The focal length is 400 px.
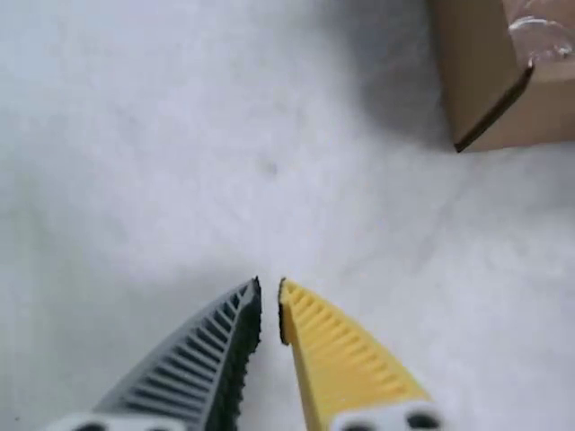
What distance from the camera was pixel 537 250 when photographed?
0.465 feet

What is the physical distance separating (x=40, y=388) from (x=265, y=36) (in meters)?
0.162

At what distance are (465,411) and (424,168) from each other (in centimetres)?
8.5

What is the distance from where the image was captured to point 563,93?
3.72 inches

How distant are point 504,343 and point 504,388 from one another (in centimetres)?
1.5

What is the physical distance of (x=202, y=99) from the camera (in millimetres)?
165

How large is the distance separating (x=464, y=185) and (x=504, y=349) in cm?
5.8

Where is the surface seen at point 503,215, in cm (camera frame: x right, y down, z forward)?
(7.6, -0.1, 14.5)

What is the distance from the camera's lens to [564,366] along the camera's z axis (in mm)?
135

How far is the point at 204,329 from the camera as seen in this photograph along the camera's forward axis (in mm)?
105

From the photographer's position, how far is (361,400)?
83 millimetres

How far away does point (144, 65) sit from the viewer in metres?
0.170

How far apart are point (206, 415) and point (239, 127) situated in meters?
0.111

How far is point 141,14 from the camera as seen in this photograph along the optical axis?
0.173 m

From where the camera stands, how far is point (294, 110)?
160 mm

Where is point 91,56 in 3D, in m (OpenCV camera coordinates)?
(-0.084, -0.068, 0.173)

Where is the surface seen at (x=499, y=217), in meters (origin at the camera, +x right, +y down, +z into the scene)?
(0.075, 0.000, 0.145)

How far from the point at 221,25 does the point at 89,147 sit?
74 millimetres
